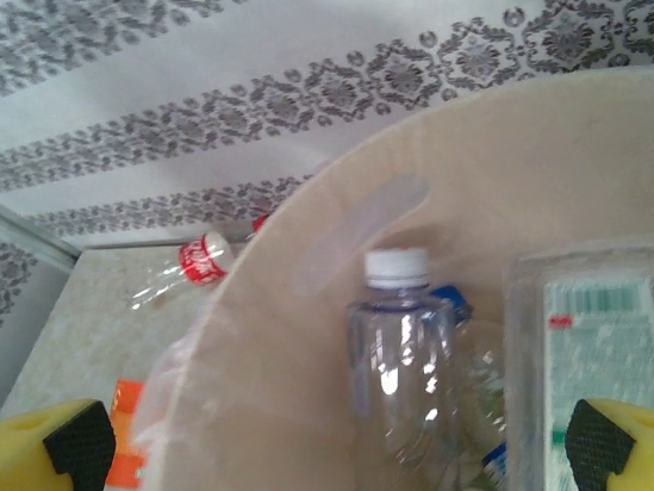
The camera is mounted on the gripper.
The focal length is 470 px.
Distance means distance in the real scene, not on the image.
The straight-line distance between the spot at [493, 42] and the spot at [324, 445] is 11.3 in.
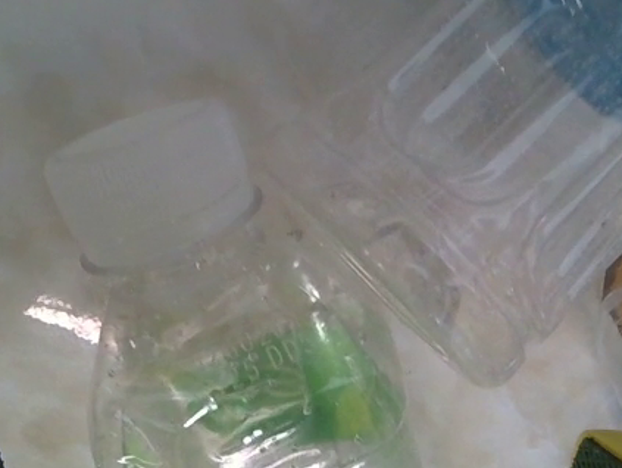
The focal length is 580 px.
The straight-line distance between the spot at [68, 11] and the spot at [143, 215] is 1.8 in.
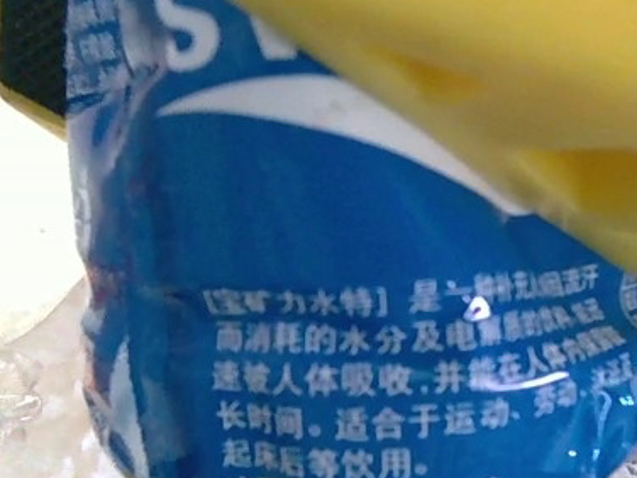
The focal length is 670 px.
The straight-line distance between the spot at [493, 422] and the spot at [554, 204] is 0.7 in.
